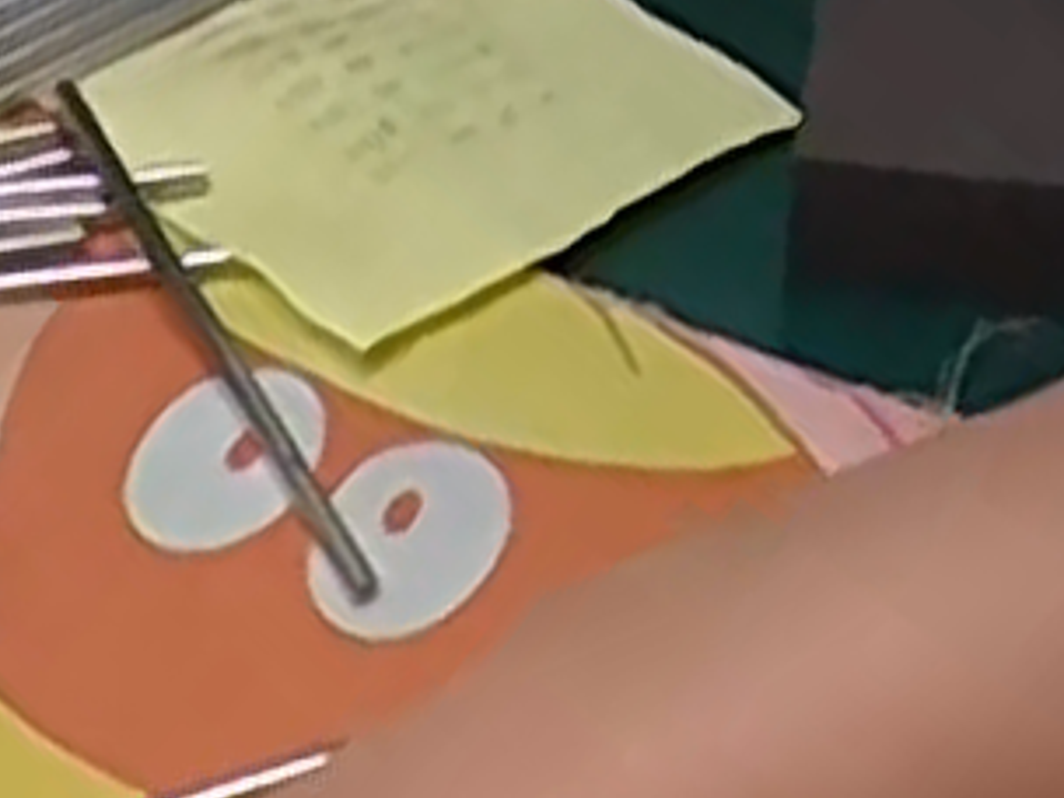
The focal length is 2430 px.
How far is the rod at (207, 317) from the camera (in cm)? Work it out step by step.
Opposite edges: (56, 86), (372, 601)
Real size ~ 9.9 cm
Size in pixels = sqrt((372 - 56)**2 + (601 - 86)**2) = 604 px
Distance = focal length * real size / size in pixels = 2430 * 9.9 / 604 = 39.8 cm
